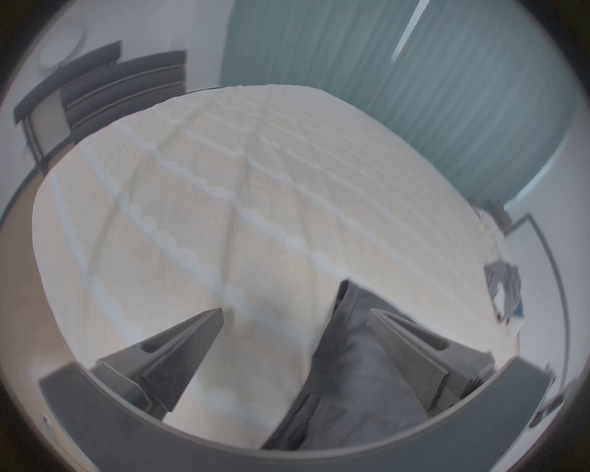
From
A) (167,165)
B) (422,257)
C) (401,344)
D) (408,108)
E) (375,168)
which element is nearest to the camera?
(401,344)

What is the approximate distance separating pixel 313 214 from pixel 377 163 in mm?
313

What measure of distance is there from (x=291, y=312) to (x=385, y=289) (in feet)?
0.411

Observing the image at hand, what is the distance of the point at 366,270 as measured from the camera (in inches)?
7.22

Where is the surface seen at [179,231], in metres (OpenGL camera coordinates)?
(-0.109, 0.004, -0.132)

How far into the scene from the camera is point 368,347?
130 mm

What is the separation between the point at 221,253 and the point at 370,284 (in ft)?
0.547

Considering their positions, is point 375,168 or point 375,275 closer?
point 375,275

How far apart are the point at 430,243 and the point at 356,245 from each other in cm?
22.3

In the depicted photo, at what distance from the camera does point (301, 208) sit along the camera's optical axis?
7.69 inches

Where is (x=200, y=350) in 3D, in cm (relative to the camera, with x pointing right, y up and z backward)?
(-4.9, -6.0, -6.5)

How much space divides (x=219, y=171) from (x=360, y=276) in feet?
0.713

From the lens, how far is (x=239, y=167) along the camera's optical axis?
199 mm

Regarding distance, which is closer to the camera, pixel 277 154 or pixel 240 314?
pixel 240 314

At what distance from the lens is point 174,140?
193 mm

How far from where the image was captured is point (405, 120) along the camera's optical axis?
96.6 centimetres

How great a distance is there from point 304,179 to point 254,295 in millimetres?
173

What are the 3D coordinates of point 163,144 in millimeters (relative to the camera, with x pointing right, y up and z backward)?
(-199, 138, -178)

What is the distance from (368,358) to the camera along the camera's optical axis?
12.3 centimetres

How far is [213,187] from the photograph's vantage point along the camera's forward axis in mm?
170

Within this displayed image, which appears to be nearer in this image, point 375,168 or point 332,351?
point 332,351

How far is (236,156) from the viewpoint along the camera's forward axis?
8.26 inches

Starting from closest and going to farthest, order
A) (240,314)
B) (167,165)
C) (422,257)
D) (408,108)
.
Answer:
(240,314)
(167,165)
(422,257)
(408,108)
